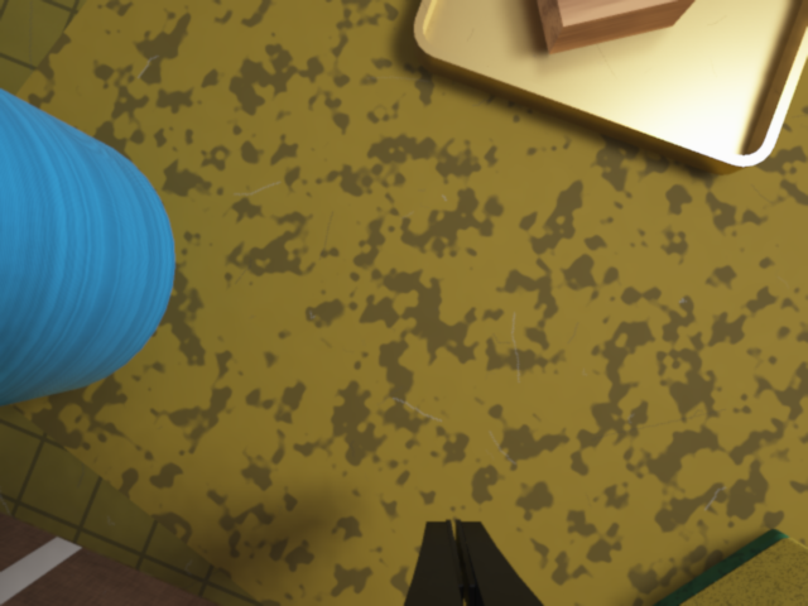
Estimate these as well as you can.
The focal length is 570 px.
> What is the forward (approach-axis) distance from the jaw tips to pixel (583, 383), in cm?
5.2 cm
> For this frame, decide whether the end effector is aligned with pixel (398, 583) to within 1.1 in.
Nope
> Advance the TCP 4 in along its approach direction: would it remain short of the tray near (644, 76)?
Nope
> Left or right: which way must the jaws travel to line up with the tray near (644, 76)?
Right
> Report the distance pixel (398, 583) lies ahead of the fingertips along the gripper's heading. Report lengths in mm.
53 mm
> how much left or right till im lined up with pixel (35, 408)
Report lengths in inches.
5.4 in to the left
